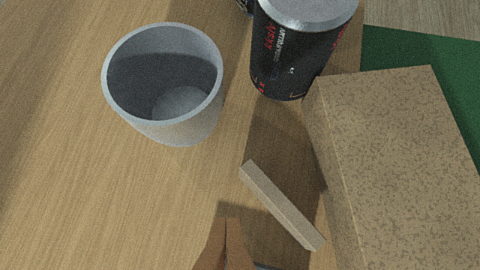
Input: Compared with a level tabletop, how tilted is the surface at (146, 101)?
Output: roughly 77°
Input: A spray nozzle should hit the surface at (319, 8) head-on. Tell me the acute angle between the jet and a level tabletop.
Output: roughly 90°
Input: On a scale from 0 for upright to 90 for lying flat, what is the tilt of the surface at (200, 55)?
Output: roughly 3°
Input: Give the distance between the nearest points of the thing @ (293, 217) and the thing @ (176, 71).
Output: roughly 42 millimetres
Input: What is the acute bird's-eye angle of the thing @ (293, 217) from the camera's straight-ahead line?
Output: roughly 44°
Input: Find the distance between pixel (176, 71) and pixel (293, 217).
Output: roughly 175 millimetres
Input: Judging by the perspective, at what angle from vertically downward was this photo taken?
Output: roughly 20°
